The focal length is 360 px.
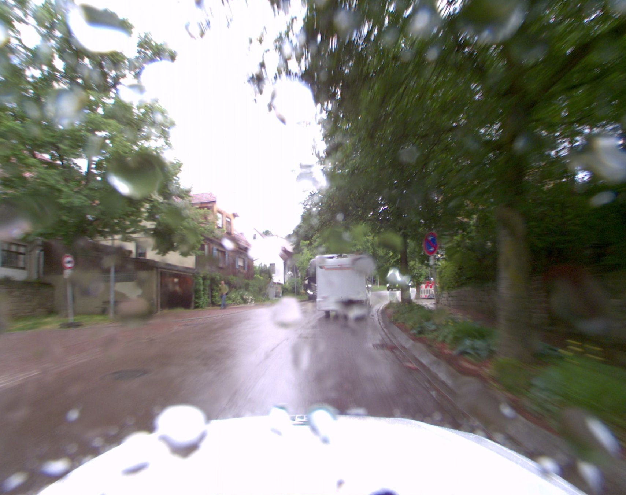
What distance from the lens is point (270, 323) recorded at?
44.0ft

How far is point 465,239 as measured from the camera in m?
11.8

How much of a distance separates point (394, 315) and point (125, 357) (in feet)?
29.3

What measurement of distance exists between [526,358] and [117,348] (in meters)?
8.69

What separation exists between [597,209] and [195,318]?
1449 cm

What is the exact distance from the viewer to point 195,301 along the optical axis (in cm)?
2312

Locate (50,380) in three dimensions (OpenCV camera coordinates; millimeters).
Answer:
(-4317, 2152, 5504)

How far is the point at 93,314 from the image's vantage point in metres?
19.5

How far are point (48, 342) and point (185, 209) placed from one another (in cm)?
811

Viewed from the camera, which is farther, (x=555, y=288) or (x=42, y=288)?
(x=42, y=288)

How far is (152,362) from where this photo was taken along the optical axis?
6877 mm

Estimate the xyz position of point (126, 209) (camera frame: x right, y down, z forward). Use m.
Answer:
(-7.59, -1.49, 14.29)

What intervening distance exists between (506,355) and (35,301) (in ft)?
73.8

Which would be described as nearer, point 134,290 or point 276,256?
point 134,290

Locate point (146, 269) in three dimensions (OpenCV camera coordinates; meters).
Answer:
(-9.25, 1.22, 19.29)

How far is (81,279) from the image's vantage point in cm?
1981

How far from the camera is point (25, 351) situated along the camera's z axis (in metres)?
8.20

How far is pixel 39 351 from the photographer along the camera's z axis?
8138mm

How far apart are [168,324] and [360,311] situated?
8.01m

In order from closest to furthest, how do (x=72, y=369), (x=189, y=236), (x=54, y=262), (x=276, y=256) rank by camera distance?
(x=72, y=369), (x=189, y=236), (x=54, y=262), (x=276, y=256)

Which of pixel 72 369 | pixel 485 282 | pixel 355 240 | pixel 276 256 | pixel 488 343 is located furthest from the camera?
pixel 276 256

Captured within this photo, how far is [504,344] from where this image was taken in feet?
17.3

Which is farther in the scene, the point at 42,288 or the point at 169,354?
the point at 42,288
